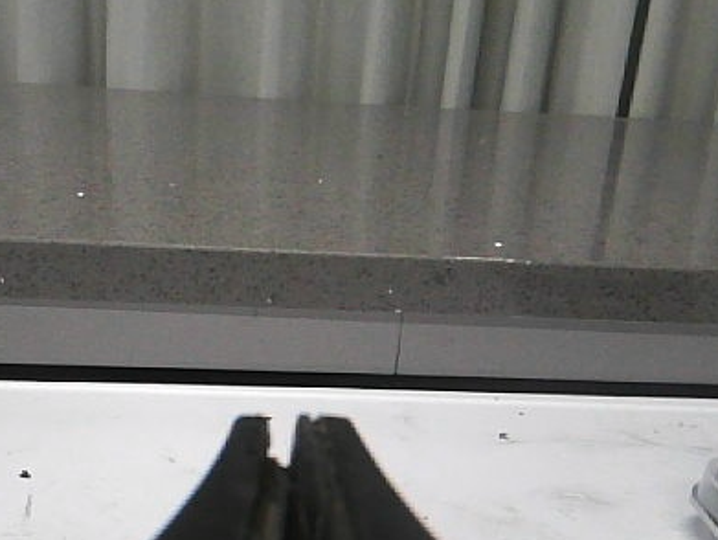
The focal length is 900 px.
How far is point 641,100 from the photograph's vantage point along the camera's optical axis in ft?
4.086

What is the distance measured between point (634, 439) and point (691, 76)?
828 mm

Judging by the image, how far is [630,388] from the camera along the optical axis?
640mm

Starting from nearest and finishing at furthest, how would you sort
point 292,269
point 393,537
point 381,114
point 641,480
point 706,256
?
point 393,537, point 641,480, point 292,269, point 706,256, point 381,114

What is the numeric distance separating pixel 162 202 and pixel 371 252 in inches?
6.82

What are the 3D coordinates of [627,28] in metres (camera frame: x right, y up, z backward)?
(0.348, 0.314, -1.206)

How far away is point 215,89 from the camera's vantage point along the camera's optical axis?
119.6 centimetres

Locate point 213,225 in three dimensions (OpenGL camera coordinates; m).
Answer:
(-0.100, 0.031, -0.614)

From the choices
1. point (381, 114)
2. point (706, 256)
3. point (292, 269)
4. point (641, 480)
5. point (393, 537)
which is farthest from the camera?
point (381, 114)

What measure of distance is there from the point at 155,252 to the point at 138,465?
5.38 inches

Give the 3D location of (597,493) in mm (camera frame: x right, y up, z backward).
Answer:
(132, -124, -511)

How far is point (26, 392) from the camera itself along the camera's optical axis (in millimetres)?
560

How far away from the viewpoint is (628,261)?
0.608m

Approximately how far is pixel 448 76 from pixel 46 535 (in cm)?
90.3

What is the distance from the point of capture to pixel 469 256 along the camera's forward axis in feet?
1.942

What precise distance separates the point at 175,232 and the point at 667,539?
1.123 ft

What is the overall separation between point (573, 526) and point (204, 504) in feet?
1.393

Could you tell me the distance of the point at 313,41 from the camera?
3.920 ft

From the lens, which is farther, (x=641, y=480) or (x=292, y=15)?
(x=292, y=15)

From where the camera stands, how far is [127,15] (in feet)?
3.706

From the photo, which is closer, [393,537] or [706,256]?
[393,537]

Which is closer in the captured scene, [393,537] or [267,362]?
[393,537]

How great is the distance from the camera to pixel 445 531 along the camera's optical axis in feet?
1.520
